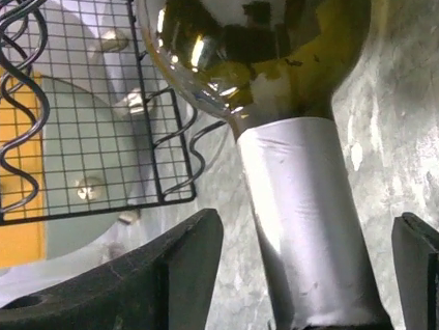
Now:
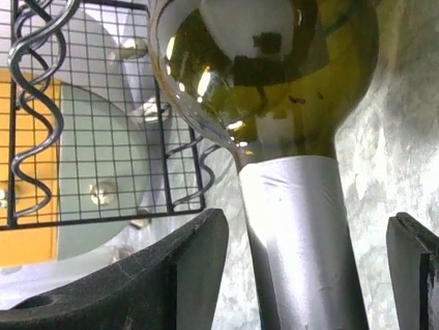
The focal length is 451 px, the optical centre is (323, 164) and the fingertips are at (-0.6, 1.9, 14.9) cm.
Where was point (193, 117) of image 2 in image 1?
[187, 88]
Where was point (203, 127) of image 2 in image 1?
[197, 98]
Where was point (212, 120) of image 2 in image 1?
[207, 89]
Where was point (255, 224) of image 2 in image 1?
[255, 190]
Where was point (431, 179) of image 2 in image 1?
[427, 143]
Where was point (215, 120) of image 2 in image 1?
[210, 88]
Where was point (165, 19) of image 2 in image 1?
out of view
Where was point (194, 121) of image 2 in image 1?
[188, 93]
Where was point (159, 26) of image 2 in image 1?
out of view
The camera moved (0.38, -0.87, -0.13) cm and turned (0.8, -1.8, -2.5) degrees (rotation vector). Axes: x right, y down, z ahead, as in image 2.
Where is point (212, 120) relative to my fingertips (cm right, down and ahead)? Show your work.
Match in image 1: (207, 89)
Lens distortion: small
Without the rotation = (207, 89) rotated by (-0.8, 1.8, 2.5) degrees = (225, 91)
Parallax in y = 91 - 120 = -29 px
Pixels from centre = 91 - 164 = -73 px
Depth = (focal length × move down - pixels from centre × move ahead) / parallax = (451 × (-0.87) - (-73) × (-0.13)) / (-29) = (-392.37 - 9.49) / (-29) = -401.86 / (-29) = 13.9 cm
Right of the camera = (x - centre x) × depth / focal length = (212 - 323) × 13.9 / 451 = -3.4 cm
Down from the camera = (y - centre y) × depth / focal length = (120 - 164) × 13.9 / 451 = -1.4 cm
Offset = (right, down, depth) - fingertips = (-3.4, -1.4, 13.9) - (-0.6, 1.9, 14.9) = (-2.8, -3.3, -1.0) cm
Is that point where the fingertips would close? no
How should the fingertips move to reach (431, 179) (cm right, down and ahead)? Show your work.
Match in image 1: (427, 143)
Lens distortion: small
Without the rotation = (427, 143) rotated by (-0.8, 1.8, 2.5) degrees = (443, 154)
Parallax in y = 154 - 179 = -25 px
Pixels from centre = 154 - 164 = -10 px
Depth = (focal length × move down - pixels from centre × move ahead) / parallax = (451 × (-0.87) - (-10) × (-0.13)) / (-25) = (-392.37 - 1.3) / (-25) = -393.67 / (-25) = 15.7 cm
Right of the camera = (x - centre x) × depth / focal length = (431 - 323) × 15.7 / 451 = 3.8 cm
Down from the camera = (y - centre y) × depth / focal length = (179 - 164) × 15.7 / 451 = 0.5 cm
Offset = (right, down, depth) - fingertips = (3.8, 0.5, 15.7) - (-0.6, 1.9, 14.9) = (4.4, -1.4, 0.8) cm
Is that point where the fingertips would close? no
